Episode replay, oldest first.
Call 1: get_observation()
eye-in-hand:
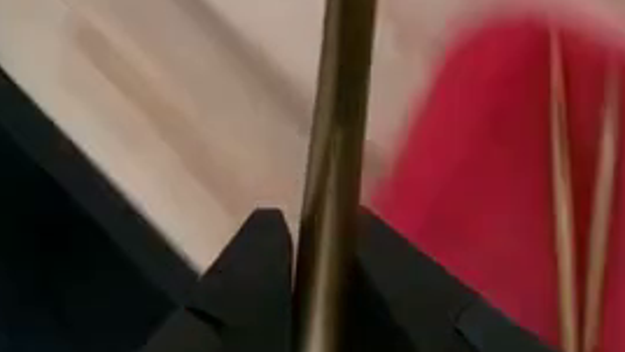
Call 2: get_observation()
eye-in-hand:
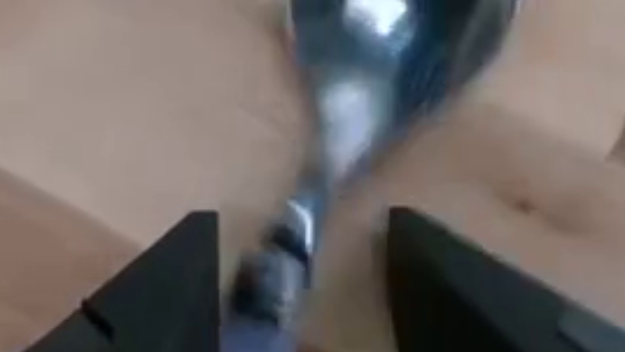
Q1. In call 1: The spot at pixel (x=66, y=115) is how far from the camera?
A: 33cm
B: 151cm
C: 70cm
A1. A

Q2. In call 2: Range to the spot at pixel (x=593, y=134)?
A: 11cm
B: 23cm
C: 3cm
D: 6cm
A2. A

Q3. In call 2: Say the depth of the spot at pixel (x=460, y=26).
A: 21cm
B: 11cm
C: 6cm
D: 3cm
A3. B

